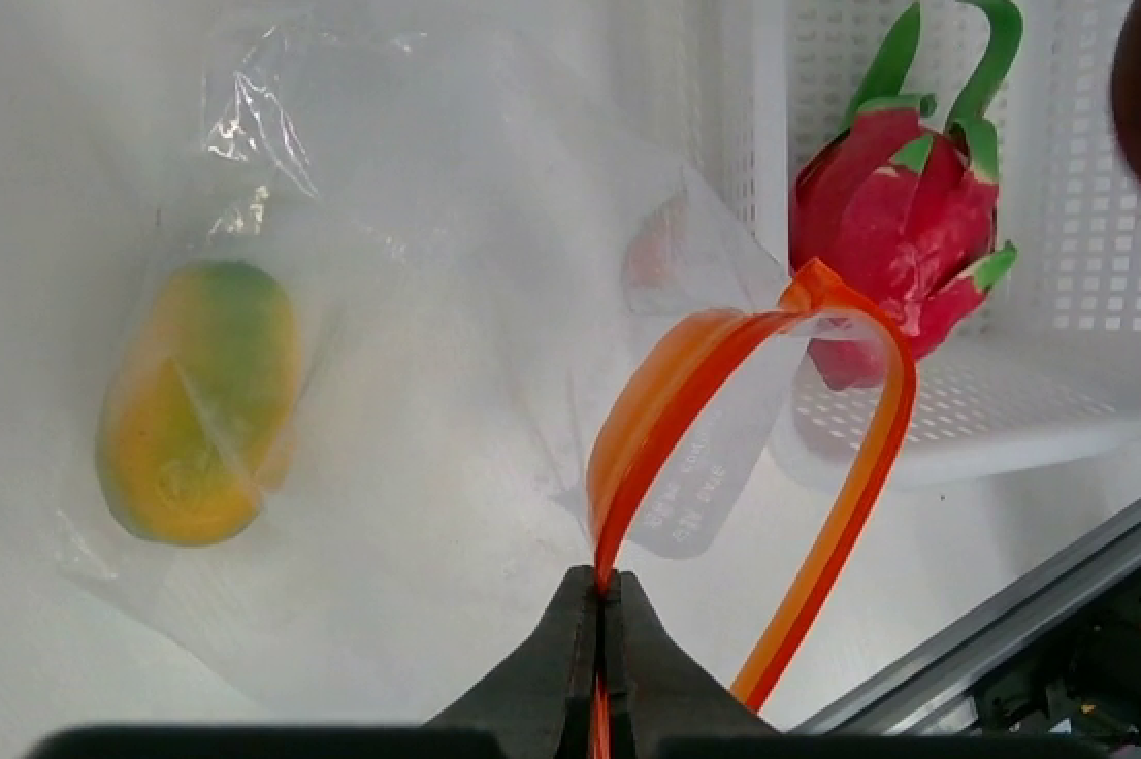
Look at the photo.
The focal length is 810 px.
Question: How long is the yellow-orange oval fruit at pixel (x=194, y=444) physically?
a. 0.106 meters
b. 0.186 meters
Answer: a.

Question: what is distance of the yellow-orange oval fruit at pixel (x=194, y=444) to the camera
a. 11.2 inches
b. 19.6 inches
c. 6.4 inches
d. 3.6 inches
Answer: a.

